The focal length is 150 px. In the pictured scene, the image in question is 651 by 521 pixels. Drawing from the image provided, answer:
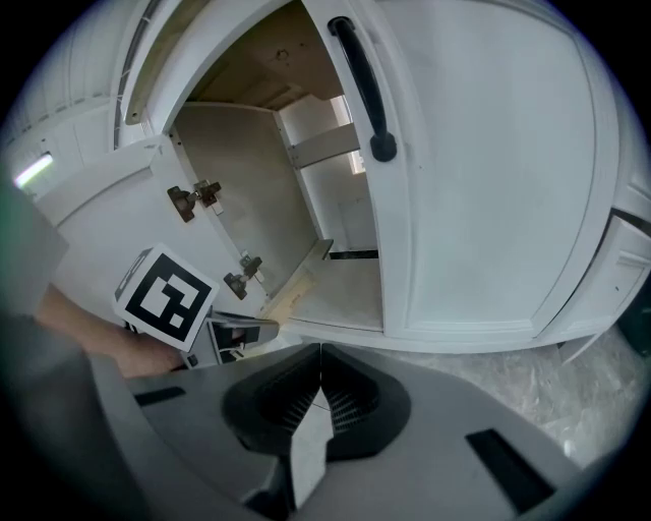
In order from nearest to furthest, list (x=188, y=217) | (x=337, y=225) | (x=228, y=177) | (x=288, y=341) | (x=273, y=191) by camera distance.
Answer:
1. (x=188, y=217)
2. (x=228, y=177)
3. (x=273, y=191)
4. (x=288, y=341)
5. (x=337, y=225)

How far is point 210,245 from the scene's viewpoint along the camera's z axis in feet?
0.769

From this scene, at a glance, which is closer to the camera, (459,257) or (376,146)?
(376,146)

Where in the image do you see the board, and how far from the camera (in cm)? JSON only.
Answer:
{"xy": [289, 296], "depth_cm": 25.7}

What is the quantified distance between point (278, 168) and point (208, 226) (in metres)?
0.302

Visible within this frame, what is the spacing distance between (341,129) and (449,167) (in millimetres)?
468

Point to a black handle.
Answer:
(361, 87)

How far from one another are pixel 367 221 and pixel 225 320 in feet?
1.896

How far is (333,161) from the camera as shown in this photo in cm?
47.4

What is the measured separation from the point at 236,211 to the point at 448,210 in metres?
0.349

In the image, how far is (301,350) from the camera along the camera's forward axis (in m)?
0.092

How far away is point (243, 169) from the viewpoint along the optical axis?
0.300 m

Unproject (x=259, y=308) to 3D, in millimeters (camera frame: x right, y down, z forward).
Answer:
(-146, 99, 328)

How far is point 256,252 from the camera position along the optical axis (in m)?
0.347

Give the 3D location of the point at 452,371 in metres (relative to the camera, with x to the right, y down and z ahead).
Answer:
(0.327, 0.273, 0.277)

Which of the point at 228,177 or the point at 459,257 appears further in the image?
the point at 228,177

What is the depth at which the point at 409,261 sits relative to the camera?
5.44 inches

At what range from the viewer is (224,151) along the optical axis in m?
0.247

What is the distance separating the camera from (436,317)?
0.563 feet
